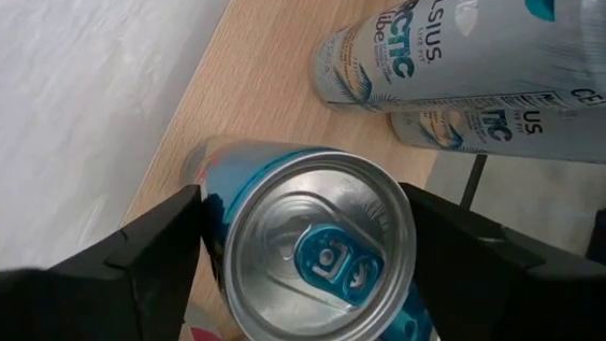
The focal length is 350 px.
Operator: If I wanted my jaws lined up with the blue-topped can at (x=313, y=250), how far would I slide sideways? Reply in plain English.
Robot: It comes to 0.2 centimetres right.
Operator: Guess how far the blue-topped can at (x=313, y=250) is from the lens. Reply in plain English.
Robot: Looks like 8.5 centimetres.
